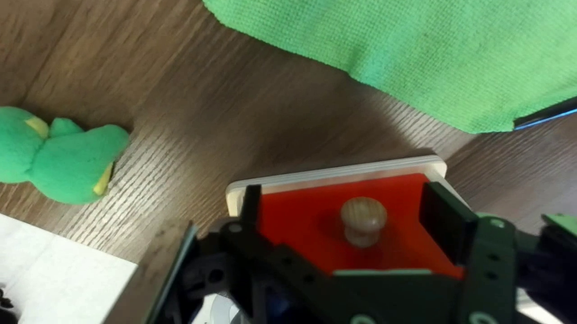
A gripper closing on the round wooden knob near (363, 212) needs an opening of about 2.0cm.
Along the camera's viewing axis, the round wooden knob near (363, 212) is 16.4cm out.
